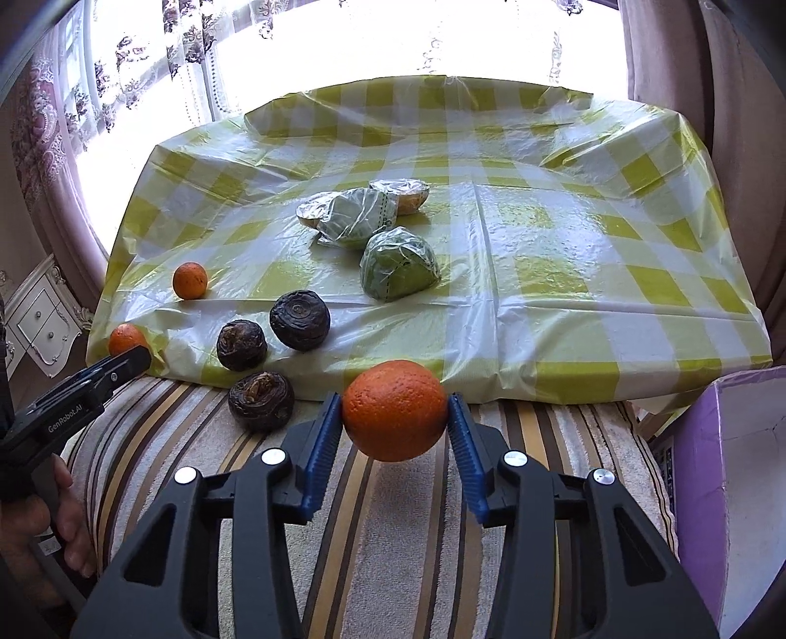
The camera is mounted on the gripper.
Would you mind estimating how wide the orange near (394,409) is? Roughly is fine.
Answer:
Roughly 4 cm
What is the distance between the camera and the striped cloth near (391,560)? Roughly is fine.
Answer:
Roughly 10 cm
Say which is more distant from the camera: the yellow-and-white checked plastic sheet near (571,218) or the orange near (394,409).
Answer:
The yellow-and-white checked plastic sheet
